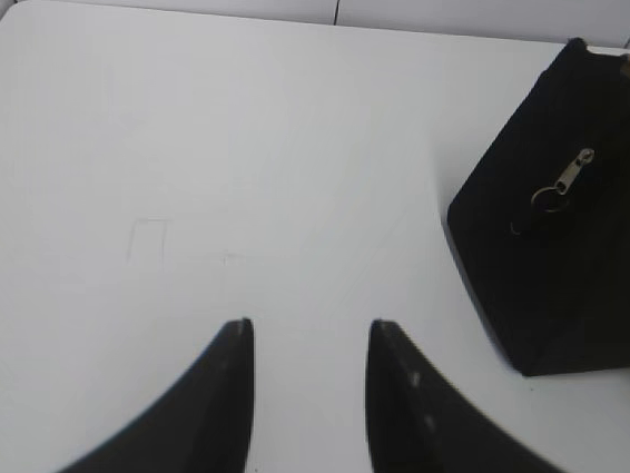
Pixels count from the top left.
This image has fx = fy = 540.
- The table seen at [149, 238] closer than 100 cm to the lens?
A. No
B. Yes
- B
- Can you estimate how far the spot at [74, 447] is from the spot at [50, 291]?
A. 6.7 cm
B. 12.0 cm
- B
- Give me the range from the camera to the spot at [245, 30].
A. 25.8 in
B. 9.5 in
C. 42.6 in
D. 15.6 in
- A
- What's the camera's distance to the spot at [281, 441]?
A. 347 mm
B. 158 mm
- A
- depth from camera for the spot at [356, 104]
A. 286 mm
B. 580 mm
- B
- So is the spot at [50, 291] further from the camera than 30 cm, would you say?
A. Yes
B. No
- A
